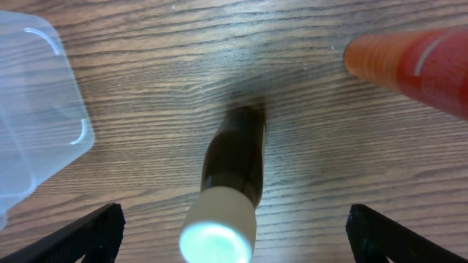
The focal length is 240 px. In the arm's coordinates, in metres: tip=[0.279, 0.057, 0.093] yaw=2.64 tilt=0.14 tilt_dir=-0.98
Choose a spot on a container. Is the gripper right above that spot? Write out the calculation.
Container: pixel (44, 102)
Where the gripper would land: (231, 217)
Gap right in the image ~ -0.178 m
Gap up in the image ~ 0.017 m
Image right, in the arm's axes = (cos(yaw), sin(yaw)) = (cos(2.64), sin(2.64)) = (-0.877, 0.481)
Image up, in the arm's axes = (-sin(yaw), cos(yaw)) = (-0.481, -0.877)
Move = gap right * image right + gap up * image up = -0.178 * (-0.877, 0.481) + 0.017 * (-0.481, -0.877) = (0.148, -0.101) m
Target = tip + move = (0.279, 0.057) + (0.148, -0.101) = (0.427, -0.044) m
Length of the move = sqrt(0.148**2 + (-0.101)**2) = 0.179 m
Lined up (within 0.02 m)? 0.179 >= 0.02, so no
